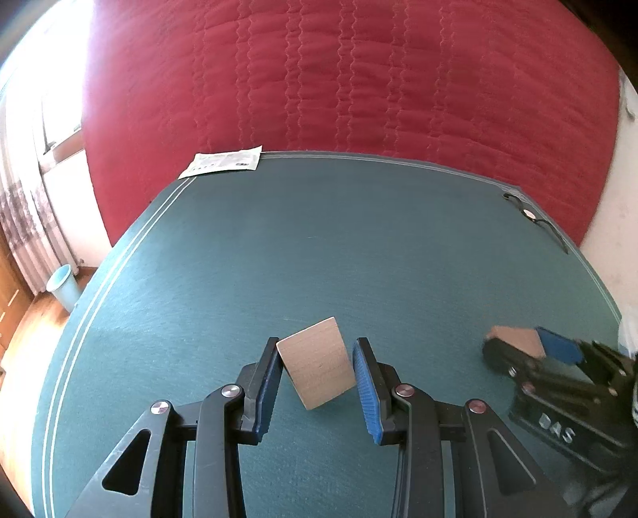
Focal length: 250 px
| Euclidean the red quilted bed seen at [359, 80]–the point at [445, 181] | 0.25 metres |
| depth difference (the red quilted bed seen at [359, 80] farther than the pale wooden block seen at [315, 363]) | 0.24 metres |
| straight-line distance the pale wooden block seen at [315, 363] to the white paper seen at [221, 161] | 0.42 metres |
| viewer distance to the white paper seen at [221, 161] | 0.39 metres |
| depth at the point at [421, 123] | 0.40 metres |
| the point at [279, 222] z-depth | 0.26 metres |
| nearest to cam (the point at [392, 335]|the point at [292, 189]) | the point at [392, 335] |
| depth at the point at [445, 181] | 0.38 metres |
